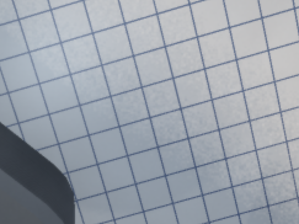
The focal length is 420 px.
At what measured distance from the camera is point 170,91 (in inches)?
4.56

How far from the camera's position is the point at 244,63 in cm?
11.8

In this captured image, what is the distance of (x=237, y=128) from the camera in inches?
4.76

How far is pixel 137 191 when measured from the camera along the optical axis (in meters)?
0.120

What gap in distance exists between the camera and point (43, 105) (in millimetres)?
111

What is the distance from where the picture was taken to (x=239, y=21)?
0.378 feet

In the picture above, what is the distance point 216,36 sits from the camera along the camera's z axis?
0.377ft

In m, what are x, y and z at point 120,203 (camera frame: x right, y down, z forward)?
(-0.009, 0.026, 0.120)

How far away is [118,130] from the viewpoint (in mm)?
116

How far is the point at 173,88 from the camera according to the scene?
11.6 cm
